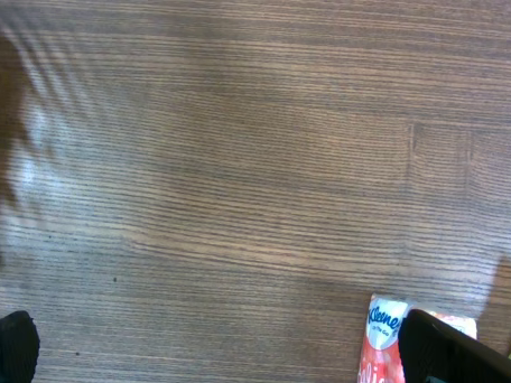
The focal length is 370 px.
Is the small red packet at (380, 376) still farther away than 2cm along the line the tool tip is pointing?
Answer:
Yes.
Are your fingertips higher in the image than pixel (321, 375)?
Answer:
Yes.
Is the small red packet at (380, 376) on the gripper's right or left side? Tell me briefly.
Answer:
The small red packet at (380, 376)? right.
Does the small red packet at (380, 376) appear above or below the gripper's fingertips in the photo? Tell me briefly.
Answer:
The small red packet at (380, 376) appears below the gripper's fingertips in the photo.
